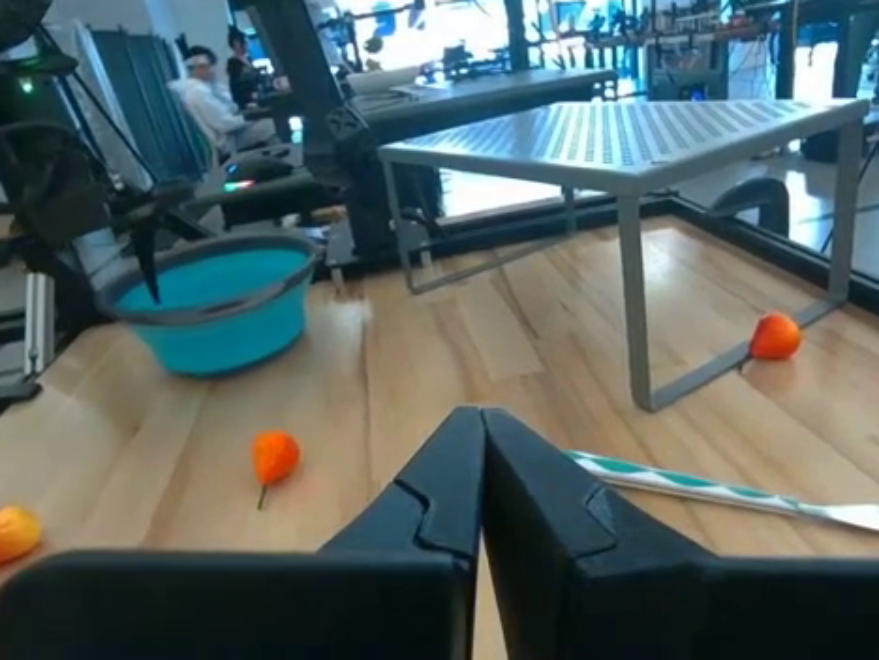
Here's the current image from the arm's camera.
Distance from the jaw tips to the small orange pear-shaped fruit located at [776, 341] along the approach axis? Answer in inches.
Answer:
That'd be 11.4 in.
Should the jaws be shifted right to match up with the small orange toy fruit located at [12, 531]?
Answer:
nope
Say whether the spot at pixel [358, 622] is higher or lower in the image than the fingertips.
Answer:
In the image, the spot at pixel [358, 622] appears lower than the fingertips.
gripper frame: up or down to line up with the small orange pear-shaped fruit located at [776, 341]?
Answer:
The gripper should go down.
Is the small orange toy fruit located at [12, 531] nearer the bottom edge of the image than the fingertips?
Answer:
Yep.
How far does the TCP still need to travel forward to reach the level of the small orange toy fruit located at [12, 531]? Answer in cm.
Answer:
Roughly 19.3 cm.
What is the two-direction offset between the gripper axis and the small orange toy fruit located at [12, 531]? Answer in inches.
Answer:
Move the gripper 10.1 in to the left and 7.2 in down.
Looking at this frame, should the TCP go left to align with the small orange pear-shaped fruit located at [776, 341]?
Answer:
nope
